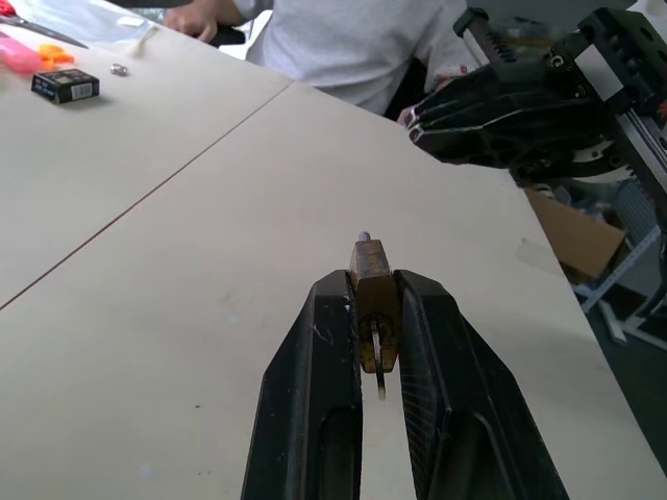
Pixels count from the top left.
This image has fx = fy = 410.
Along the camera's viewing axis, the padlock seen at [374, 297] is 8.9 cm out.
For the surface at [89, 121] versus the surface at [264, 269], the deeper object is the surface at [89, 121].
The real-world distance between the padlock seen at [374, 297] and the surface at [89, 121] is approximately 33.9 cm.
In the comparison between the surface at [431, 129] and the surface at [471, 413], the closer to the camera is the surface at [471, 413].
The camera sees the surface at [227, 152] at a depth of 37.8 cm.
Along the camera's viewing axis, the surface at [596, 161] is 15.8 cm out.
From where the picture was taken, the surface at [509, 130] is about 13.9 cm away.
